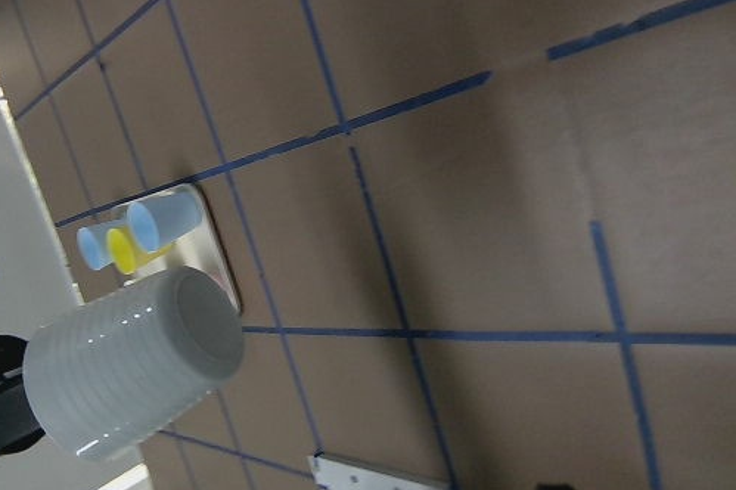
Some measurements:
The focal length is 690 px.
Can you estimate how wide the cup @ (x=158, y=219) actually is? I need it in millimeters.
65
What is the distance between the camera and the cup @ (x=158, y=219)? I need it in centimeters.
95.9
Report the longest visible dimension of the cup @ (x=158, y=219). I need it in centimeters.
10.5
